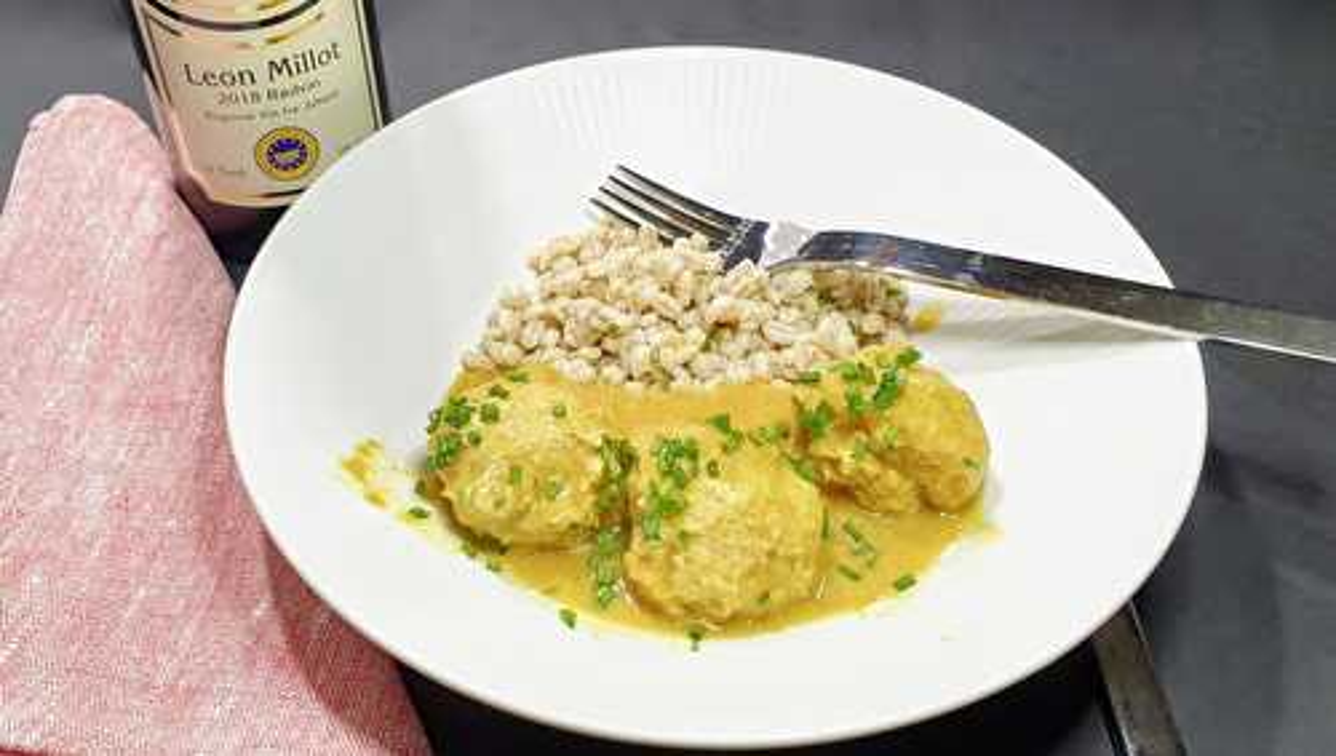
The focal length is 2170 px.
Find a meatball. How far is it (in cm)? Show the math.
Location: (728, 540)
Edges: (629, 578), (821, 506)
Size in the image = √((821 − 629)² + (578 − 506)²) = 205 px
True size ≈ 5.4 cm
Depth = focal length × true size / size in the image = 2170 × 5.4 / 205 = 57.2 cm
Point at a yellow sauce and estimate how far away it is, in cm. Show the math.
Location: (653, 423)
Edges: (343, 466), (973, 530)
Size in the image = √((973 − 343)² + (530 − 466)²) = 633 px
True size ≈ 17.7 cm
Depth = focal length × true size / size in the image = 2170 × 17.7 / 633 = 60.7 cm
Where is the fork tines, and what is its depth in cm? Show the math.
Location: (661, 207)
Edges: (599, 188), (733, 231)
Size in the image = √((733 − 599)² + (231 − 188)²) = 141 px
True size ≈ 4.5 cm
Depth = focal length × true size / size in the image = 2170 × 4.5 / 141 = 69.3 cm
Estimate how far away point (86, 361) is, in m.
0.654
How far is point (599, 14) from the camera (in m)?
0.873
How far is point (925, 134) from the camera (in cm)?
70.9
